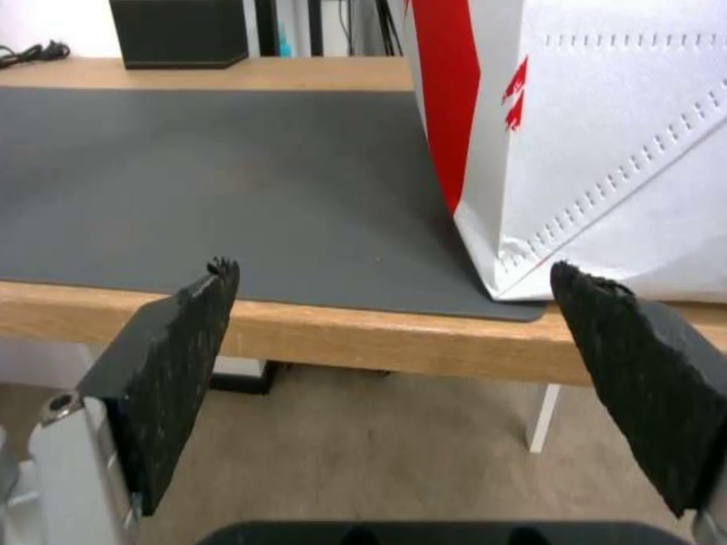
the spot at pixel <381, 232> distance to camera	28.7cm.
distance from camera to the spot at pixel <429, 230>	28.7cm.
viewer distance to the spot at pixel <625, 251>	20.1cm.
